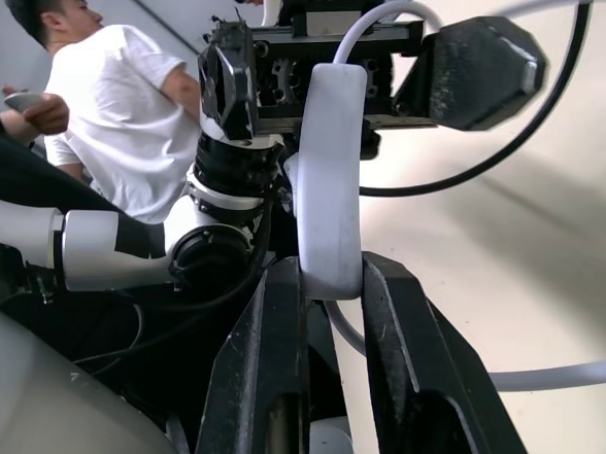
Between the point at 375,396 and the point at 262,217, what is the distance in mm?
254

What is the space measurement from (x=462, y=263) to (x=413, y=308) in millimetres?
225

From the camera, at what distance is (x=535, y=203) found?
0.857ft

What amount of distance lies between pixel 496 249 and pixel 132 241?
25.8 centimetres

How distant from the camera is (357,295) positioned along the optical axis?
8.8 cm

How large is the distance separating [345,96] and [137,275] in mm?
261

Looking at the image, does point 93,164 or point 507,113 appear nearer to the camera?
point 507,113

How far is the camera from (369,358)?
0.079 meters

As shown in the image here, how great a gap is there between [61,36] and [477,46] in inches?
46.57

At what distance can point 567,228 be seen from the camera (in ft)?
0.775

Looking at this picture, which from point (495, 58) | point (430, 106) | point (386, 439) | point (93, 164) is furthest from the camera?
point (93, 164)

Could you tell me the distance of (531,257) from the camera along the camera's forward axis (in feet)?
0.796

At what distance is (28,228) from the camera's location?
0.278 m

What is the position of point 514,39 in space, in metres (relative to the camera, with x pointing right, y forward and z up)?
(0.050, 0.097, 0.044)

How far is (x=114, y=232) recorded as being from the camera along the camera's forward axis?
0.991 ft

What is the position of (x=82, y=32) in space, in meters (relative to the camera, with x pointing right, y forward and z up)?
(-0.557, 1.002, 0.494)

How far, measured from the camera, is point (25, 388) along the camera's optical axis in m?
0.199

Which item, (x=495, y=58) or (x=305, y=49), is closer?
(x=495, y=58)

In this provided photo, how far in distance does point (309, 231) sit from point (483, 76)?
6.4 centimetres

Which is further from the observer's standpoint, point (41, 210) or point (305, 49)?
point (41, 210)

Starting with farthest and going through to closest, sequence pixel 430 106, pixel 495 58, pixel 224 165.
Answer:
pixel 224 165
pixel 430 106
pixel 495 58

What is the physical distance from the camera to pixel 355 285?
0.087 metres

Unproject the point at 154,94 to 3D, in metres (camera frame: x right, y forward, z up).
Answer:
(-0.369, 0.993, 0.330)
